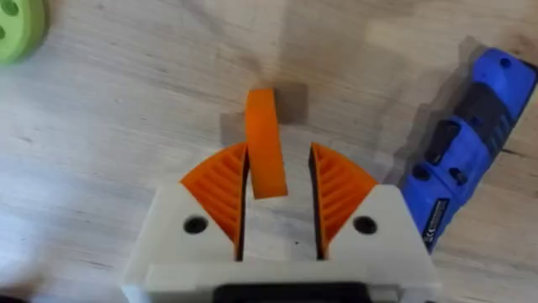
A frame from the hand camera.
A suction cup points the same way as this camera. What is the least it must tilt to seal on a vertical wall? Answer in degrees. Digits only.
65
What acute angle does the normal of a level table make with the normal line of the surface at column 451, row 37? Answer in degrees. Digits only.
0
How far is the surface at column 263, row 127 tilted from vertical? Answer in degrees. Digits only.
23
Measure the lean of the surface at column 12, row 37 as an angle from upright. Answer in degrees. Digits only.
86
